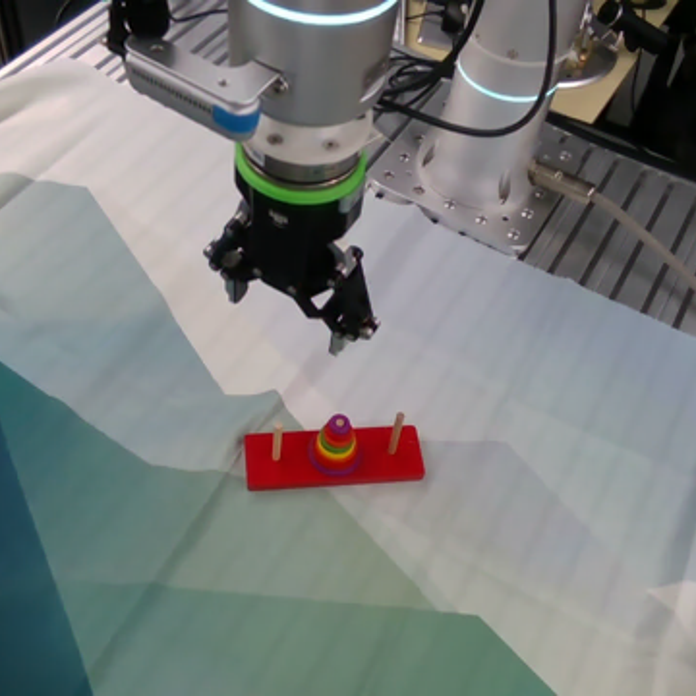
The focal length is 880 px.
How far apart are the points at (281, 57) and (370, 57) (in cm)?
5.1
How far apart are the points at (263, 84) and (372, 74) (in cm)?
6.3
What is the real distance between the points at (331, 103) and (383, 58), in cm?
4.1
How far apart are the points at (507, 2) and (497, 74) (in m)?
0.083
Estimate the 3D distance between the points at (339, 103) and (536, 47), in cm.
53.3
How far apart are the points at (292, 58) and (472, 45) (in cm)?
57.9
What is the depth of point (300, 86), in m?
0.499
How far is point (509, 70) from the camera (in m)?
0.990
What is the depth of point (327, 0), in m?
0.455
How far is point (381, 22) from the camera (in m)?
0.492
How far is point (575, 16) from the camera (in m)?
0.951
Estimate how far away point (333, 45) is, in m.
0.486
